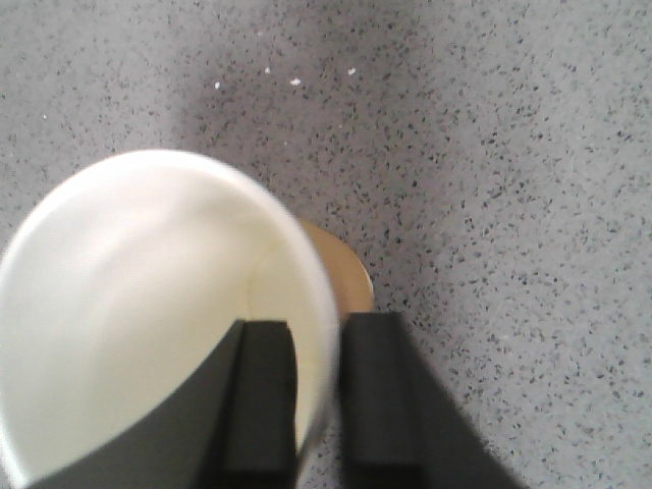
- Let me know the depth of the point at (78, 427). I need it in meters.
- Approximately 0.128 m
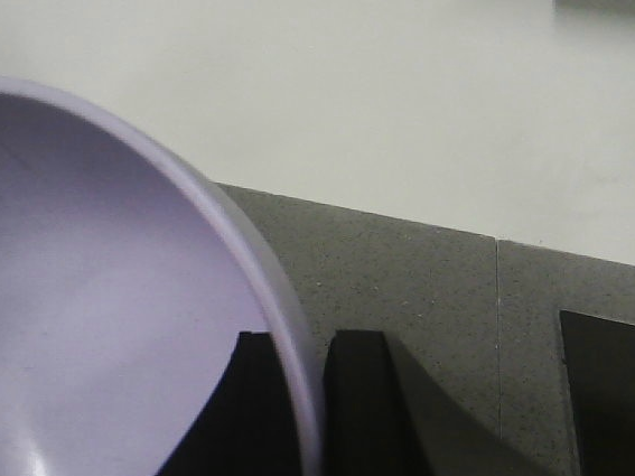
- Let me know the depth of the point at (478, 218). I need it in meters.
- Approximately 0.660 m
